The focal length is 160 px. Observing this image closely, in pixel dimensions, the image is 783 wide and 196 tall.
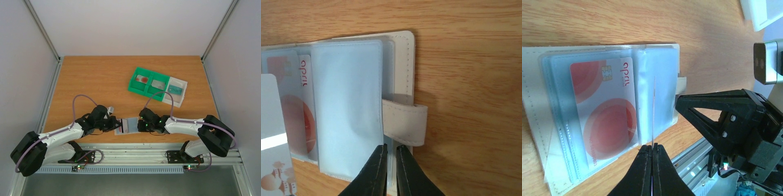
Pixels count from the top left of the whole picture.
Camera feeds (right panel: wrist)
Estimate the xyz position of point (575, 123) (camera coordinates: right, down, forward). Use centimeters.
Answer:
(-5.3, 1.8, 11.1)

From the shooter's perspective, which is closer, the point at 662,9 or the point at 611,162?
the point at 611,162

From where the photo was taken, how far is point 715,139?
0.581 ft

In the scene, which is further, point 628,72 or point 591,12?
point 628,72

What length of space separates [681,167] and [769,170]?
0.157 metres

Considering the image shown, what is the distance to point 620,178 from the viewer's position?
0.167m

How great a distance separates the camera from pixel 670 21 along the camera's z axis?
0.177m

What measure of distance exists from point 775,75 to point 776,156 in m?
0.071

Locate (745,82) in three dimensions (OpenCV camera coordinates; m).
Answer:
(0.281, -0.045, 0.473)

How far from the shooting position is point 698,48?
0.234 meters

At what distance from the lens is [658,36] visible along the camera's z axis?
168 mm

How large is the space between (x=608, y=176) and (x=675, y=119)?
10.6 centimetres

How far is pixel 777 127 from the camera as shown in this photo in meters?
0.133

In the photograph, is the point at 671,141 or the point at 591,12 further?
the point at 671,141

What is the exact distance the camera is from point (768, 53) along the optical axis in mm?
142

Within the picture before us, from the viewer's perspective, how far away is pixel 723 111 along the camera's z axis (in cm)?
19.7

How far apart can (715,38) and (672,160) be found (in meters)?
0.211
